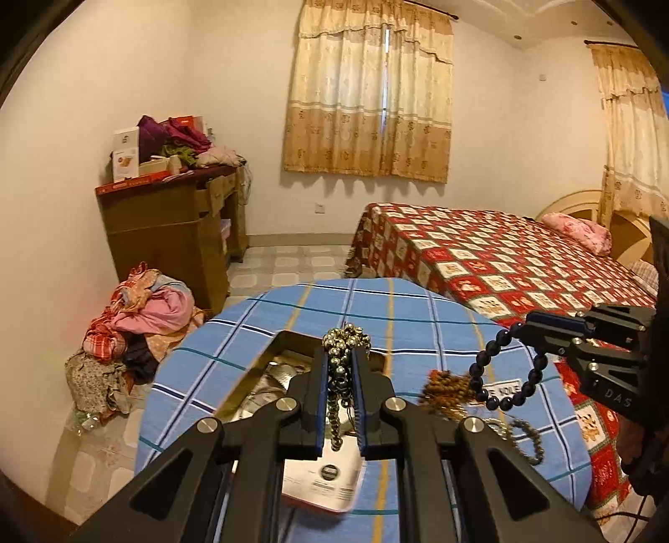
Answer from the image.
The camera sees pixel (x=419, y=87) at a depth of 66.4 in.
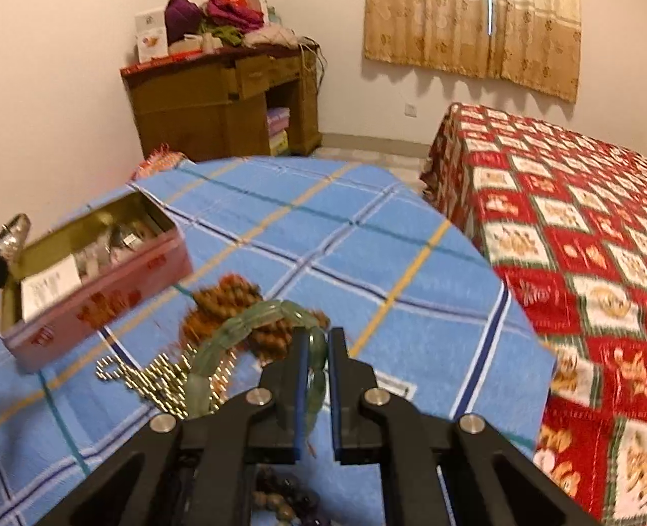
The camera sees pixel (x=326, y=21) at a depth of 65.1 in.
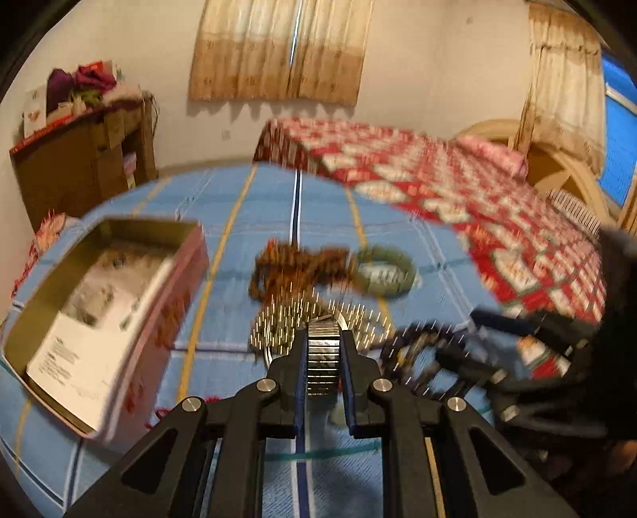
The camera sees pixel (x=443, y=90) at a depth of 72.0 in.
